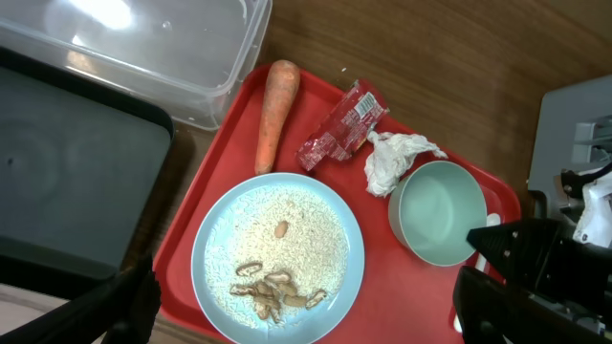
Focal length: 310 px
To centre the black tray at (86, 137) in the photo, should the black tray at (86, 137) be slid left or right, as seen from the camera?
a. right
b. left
a
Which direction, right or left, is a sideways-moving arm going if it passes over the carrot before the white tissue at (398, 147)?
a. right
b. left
a
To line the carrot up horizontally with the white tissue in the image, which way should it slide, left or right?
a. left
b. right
b
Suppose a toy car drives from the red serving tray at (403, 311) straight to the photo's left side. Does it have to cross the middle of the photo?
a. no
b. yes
b
